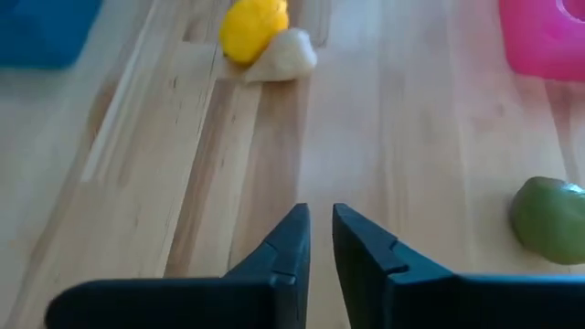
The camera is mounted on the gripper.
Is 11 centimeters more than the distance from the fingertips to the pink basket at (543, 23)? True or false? false
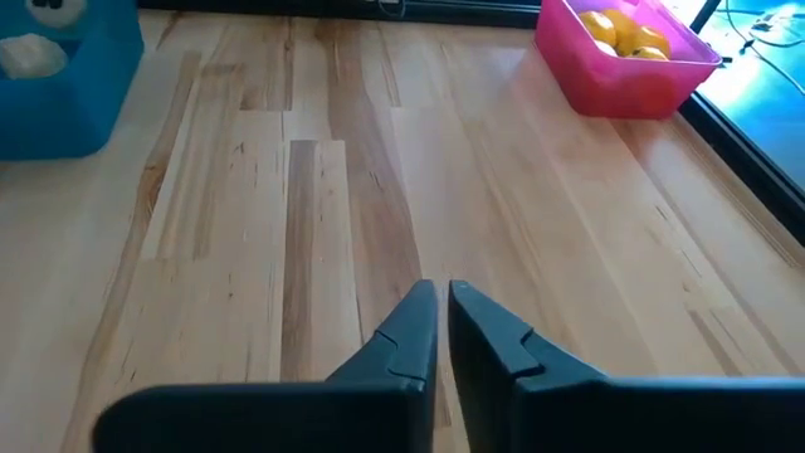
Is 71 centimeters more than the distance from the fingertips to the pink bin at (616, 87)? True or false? true
